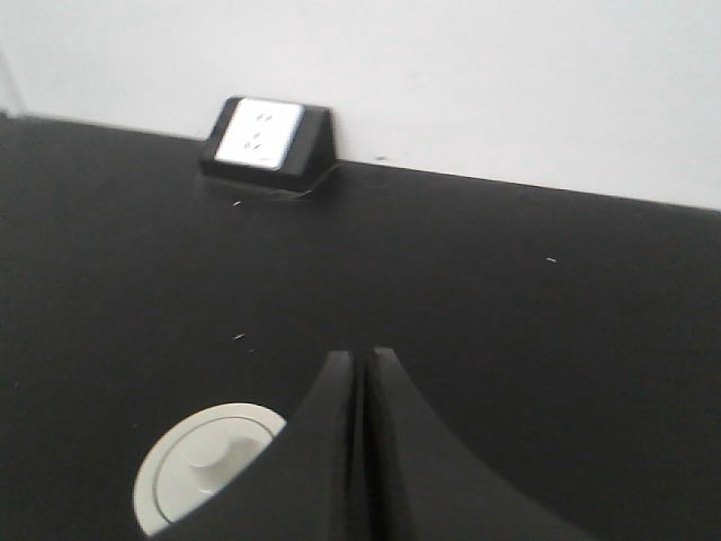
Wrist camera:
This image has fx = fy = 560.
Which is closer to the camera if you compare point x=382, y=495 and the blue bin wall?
not in view
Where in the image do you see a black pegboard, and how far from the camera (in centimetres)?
not in the image
